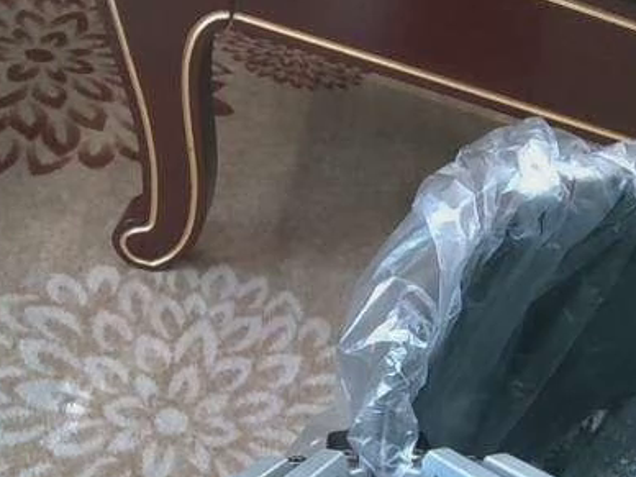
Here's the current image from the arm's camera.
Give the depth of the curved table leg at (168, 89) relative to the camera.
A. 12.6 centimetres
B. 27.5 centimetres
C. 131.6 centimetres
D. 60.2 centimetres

D. 60.2 centimetres

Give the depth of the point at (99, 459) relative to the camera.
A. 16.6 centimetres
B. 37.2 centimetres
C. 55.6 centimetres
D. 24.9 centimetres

C. 55.6 centimetres

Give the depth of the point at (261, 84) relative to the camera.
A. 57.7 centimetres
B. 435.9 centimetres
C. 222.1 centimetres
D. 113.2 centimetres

D. 113.2 centimetres

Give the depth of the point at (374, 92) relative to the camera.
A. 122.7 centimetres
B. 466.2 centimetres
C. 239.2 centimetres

A. 122.7 centimetres

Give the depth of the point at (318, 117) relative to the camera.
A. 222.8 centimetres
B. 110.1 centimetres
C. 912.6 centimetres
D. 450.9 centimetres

B. 110.1 centimetres

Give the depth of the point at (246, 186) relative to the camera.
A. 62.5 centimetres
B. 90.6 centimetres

B. 90.6 centimetres

